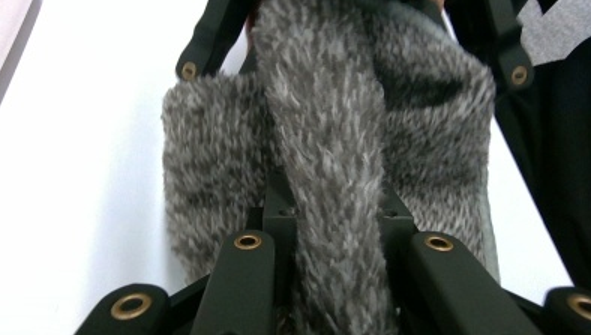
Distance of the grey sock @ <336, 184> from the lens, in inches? Roughly 2.9in from the viewpoint.
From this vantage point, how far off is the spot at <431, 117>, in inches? That's 3.8in.
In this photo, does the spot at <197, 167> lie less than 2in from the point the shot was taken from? no
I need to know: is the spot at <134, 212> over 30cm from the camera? no
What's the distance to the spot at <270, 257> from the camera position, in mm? 67mm, roughly.
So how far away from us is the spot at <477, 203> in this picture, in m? Looks like 0.107m.
